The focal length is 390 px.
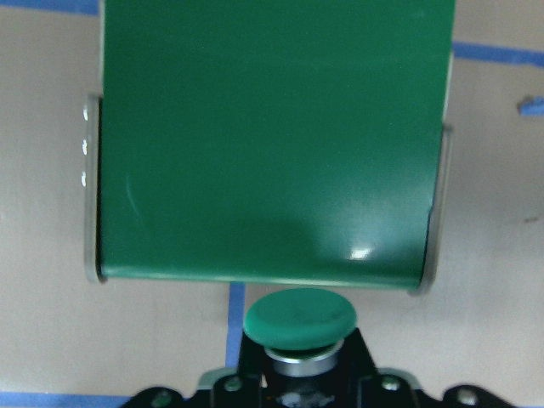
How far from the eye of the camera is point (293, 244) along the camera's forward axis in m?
0.179

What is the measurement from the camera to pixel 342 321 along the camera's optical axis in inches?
5.50

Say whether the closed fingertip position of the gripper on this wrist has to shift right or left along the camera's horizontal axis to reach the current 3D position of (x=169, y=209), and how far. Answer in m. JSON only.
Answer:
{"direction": "left", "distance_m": 0.058}

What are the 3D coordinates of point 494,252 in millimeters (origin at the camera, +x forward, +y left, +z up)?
(265, -148, -33)

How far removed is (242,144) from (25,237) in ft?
0.523

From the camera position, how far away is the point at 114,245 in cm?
17.1

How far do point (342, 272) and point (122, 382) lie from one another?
169mm

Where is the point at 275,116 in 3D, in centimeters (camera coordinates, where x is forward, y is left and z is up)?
(17.1, 0.0, 3.8)

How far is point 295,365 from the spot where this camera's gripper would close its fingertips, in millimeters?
31

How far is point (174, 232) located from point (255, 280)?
42 mm

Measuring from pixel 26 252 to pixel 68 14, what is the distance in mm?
142

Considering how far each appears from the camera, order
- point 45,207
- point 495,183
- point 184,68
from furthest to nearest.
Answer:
point 495,183 → point 45,207 → point 184,68

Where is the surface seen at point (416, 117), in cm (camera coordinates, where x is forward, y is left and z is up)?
(17.5, -6.3, 3.8)

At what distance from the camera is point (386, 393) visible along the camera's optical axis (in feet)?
0.356

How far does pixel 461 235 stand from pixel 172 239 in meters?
0.191

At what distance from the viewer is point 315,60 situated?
0.169 m

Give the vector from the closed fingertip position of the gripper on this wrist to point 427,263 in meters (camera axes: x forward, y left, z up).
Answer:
(0.024, -0.059, 0.031)

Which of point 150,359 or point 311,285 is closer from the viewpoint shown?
point 311,285

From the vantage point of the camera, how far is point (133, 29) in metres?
0.161

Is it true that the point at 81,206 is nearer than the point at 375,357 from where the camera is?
Yes

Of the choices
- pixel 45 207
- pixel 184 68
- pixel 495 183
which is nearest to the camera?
pixel 184 68

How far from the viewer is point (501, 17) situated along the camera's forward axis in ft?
0.809

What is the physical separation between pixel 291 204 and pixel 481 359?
200 mm

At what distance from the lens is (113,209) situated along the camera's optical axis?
169 millimetres

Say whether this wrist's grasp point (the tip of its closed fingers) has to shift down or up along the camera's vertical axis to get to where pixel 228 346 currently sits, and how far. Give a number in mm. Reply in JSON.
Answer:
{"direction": "down", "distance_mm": 35}

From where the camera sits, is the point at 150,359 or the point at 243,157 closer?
the point at 243,157

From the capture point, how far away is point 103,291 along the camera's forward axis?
24.5cm
